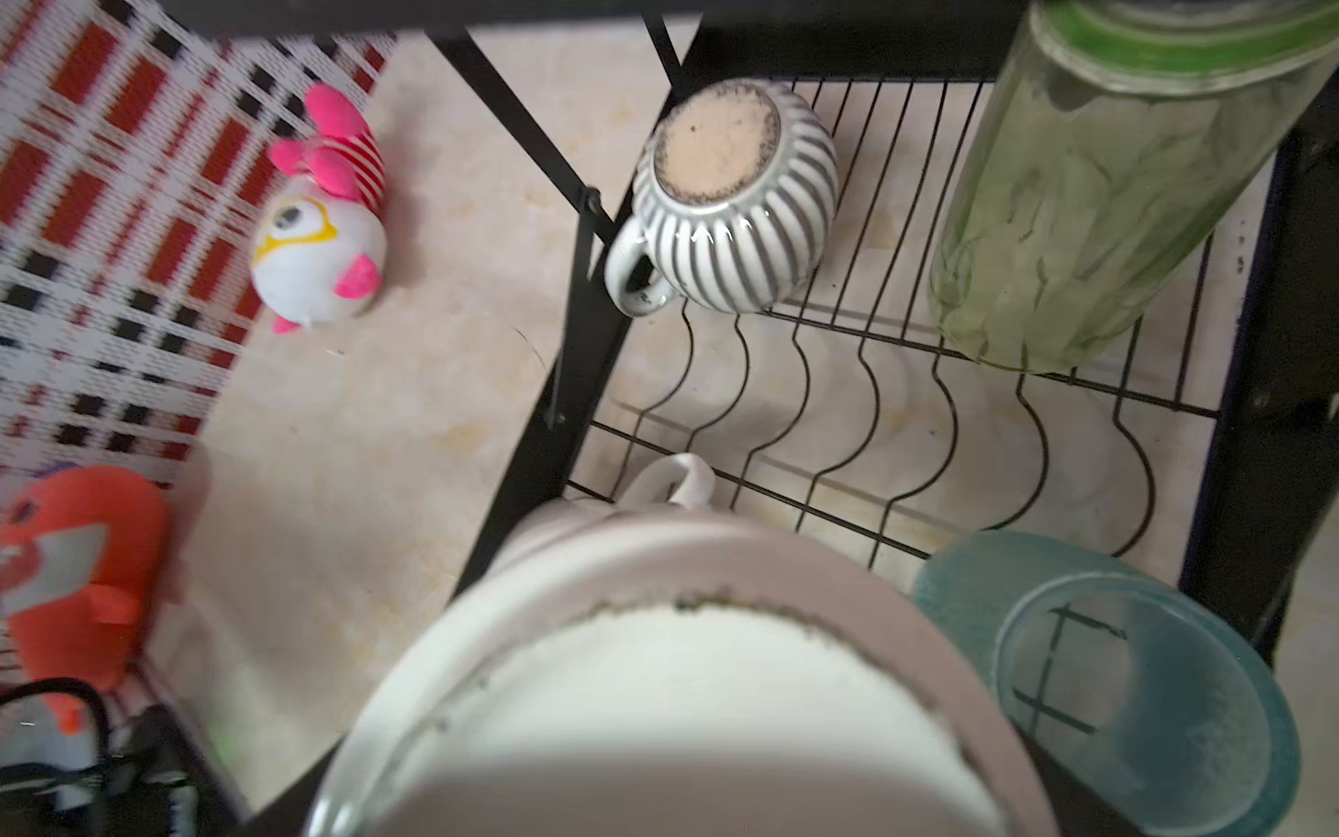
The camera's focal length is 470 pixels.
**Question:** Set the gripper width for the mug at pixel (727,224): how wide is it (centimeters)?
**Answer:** 9.6

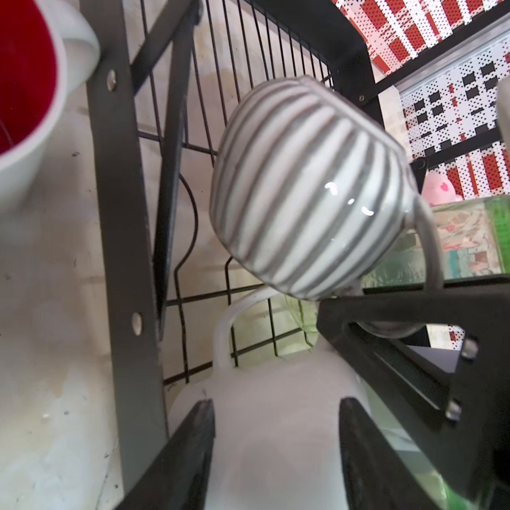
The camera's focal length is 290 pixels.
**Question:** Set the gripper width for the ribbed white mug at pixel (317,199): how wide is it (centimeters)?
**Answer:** 8.6

